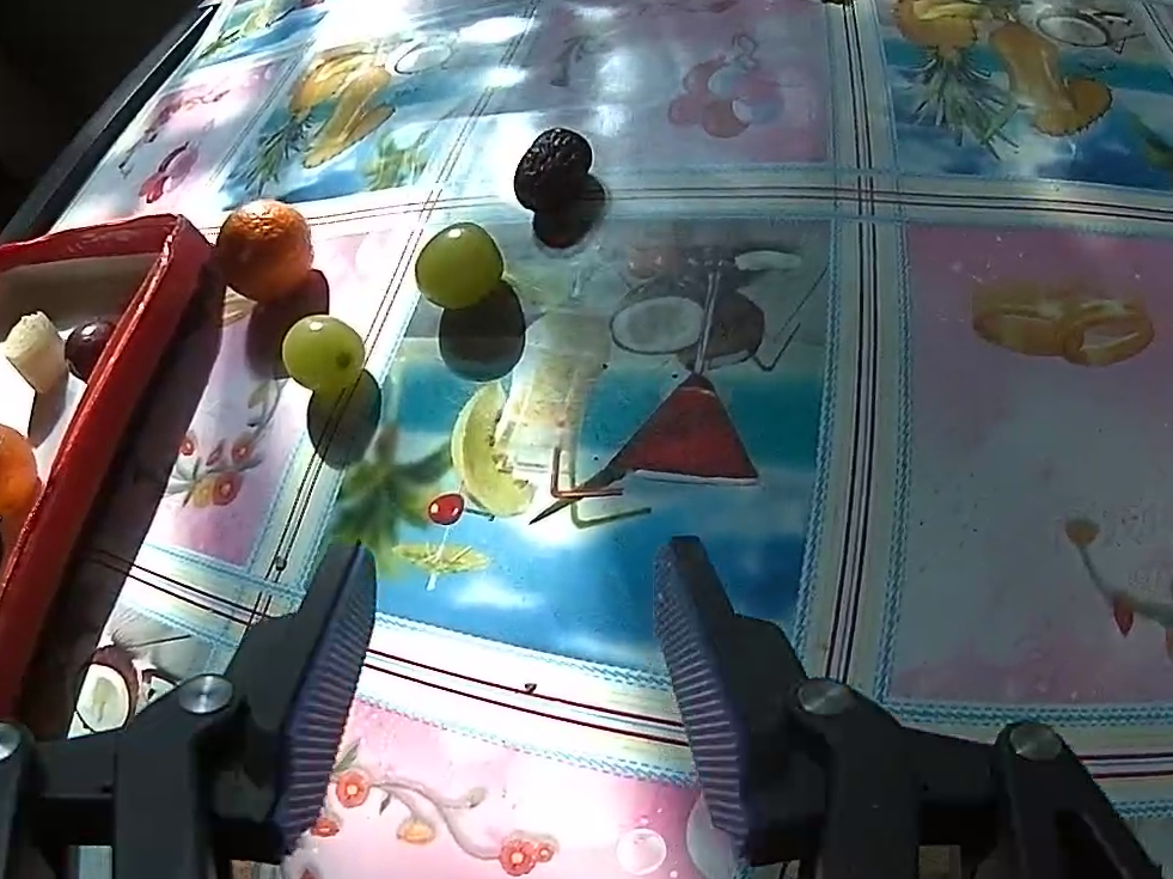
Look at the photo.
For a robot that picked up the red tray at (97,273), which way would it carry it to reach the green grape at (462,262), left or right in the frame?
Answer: right
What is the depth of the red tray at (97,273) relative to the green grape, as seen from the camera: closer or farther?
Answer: farther
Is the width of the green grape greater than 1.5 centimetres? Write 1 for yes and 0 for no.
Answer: 1
